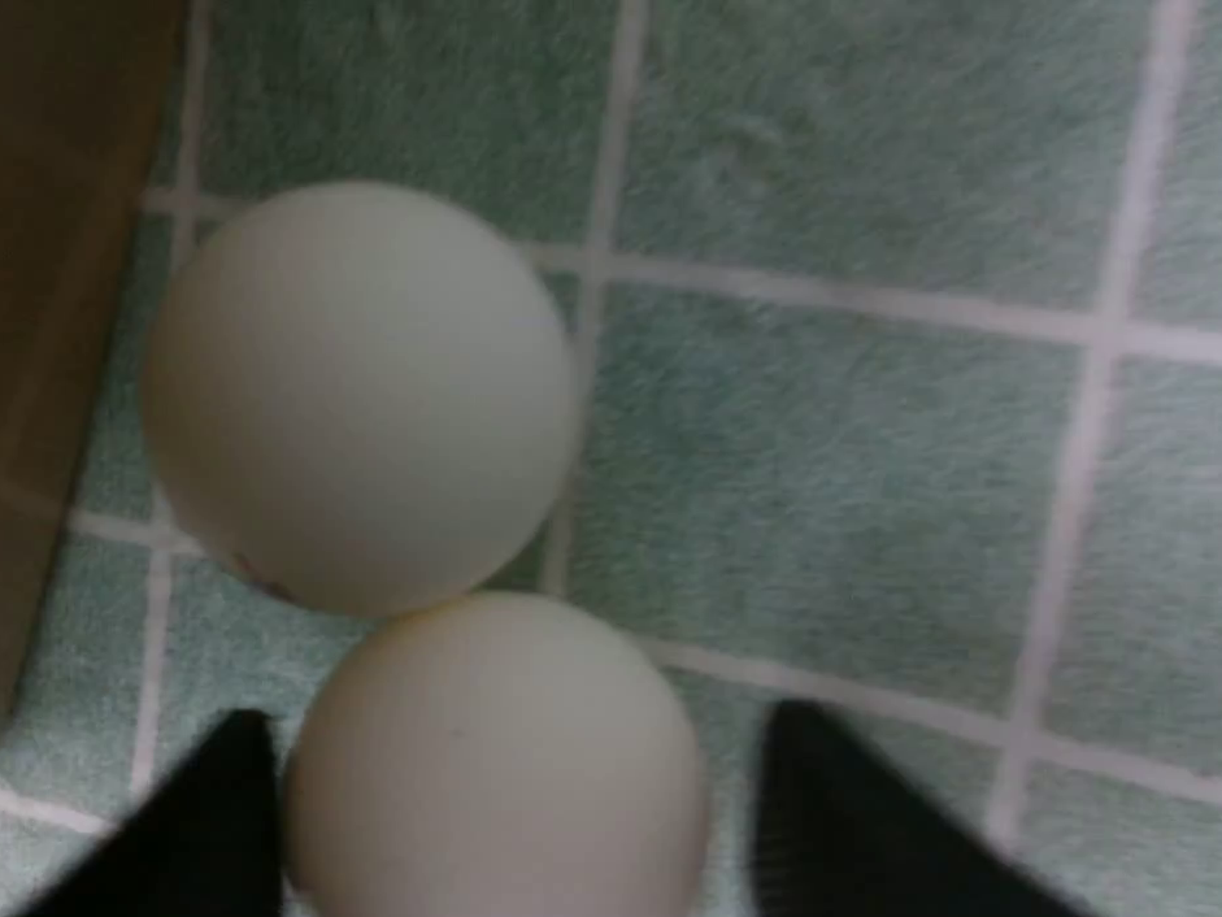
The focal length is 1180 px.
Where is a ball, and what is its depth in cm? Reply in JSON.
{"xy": [498, 790], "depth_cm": 9.8}
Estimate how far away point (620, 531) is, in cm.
13.0
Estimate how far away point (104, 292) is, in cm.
13.7
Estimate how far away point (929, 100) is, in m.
0.115
